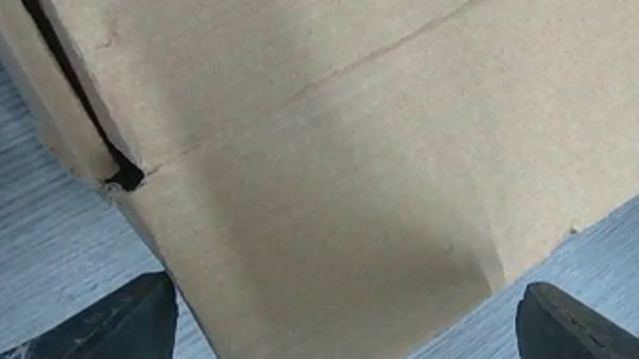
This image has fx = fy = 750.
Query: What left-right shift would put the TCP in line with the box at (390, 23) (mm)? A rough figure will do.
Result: right: 9 millimeters
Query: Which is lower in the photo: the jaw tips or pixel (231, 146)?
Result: the jaw tips
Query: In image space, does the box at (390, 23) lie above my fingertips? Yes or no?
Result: yes
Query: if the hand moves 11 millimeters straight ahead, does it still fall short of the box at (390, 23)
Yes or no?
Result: yes
